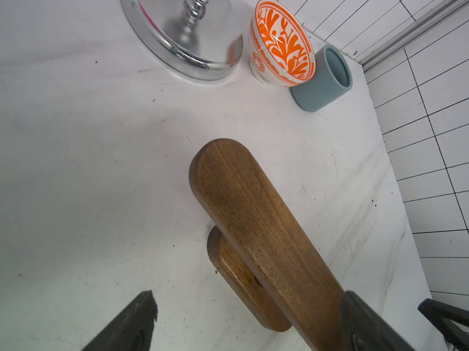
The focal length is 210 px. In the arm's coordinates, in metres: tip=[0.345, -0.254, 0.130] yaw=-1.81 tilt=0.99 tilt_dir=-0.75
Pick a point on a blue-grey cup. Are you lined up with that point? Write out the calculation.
Blue-grey cup: pixel (330, 83)
Where the gripper would land, going straight down: (162, 283)
Gap right in the picture ≈ 0.194 m
Gap up in the picture ≈ 0.253 m
Picture right, in the arm's axes = (cos(yaw), sin(yaw)) = (cos(-1.81), sin(-1.81)) = (-0.237, -0.972)
Picture up, in the arm's axes = (-sin(yaw), cos(yaw)) = (0.972, -0.237)
Move = gap right × picture right + gap up × picture up = 0.194 × (-0.237, -0.972) + 0.253 × (0.972, -0.237) = (0.200, -0.249) m
New position = tip + move = (0.345, -0.254) + (0.200, -0.249) = (0.545, -0.503) m
Distance to move = √(0.200² + (-0.249)²) = 0.319 m
Lined up (within 0.02 m)? 0.319 ≥ 0.02, so no
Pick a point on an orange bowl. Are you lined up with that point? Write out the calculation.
Orange bowl: pixel (275, 21)
Where the gripper would land, going straight down: (162, 283)
Gap right in the picture ≈ 0.105 m
Gap up in the picture ≈ 0.327 m
Picture right, in the arm's axes = (cos(yaw), sin(yaw)) = (cos(-1.81), sin(-1.81)) = (-0.237, -0.972)
Picture up, in the arm's axes = (-sin(yaw), cos(yaw)) = (0.972, -0.237)
Move = gap right × picture right + gap up × picture up = 0.105 × (-0.237, -0.972) + 0.327 × (0.972, -0.237) = (0.293, -0.180) m
New position = tip + move = (0.345, -0.254) + (0.293, -0.180) = (0.638, -0.434) m
Distance to move = √(0.293² + (-0.180)²) = 0.344 m
Lined up (within 0.02 m)? 0.344 ≥ 0.02, so no
